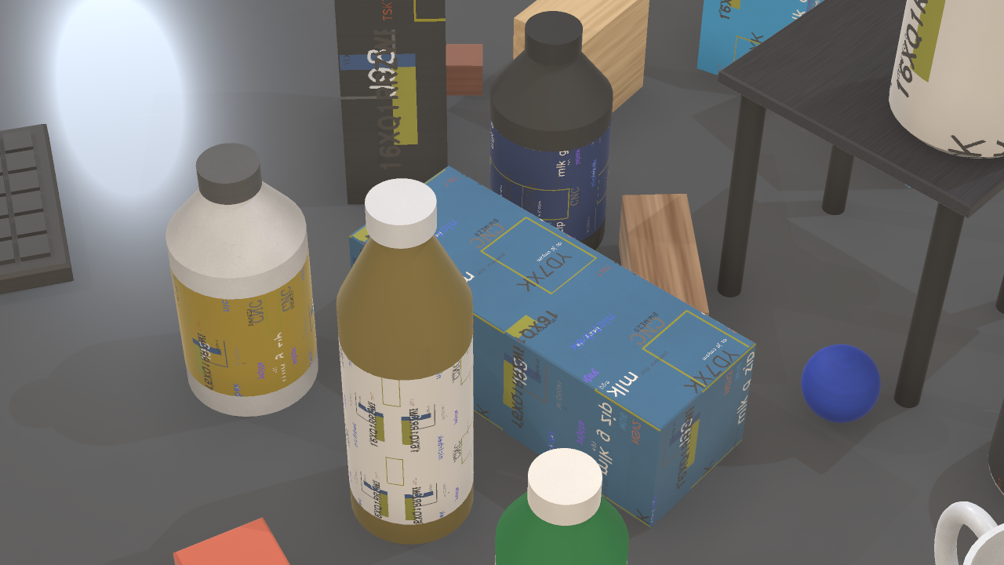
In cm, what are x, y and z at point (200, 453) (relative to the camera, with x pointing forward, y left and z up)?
(90.9, 15.1, -8.6)

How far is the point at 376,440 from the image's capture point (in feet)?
2.70

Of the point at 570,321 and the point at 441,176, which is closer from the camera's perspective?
the point at 570,321

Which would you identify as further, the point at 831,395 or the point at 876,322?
the point at 876,322

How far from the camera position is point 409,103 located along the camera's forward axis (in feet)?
3.28

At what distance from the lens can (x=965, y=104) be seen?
82.5cm

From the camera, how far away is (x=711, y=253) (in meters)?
1.02

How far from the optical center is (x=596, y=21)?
105.8cm

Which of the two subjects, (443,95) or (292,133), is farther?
(292,133)

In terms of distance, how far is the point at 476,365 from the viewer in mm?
905

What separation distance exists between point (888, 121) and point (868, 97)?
20 mm

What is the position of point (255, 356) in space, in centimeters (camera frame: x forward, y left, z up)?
(89.9, 12.2, -3.7)

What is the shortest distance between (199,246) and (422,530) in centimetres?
17.1

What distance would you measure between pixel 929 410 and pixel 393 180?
33.2 cm

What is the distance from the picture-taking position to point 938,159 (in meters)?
0.85

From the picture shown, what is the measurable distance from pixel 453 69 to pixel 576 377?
319mm

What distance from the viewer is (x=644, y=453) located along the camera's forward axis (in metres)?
0.85
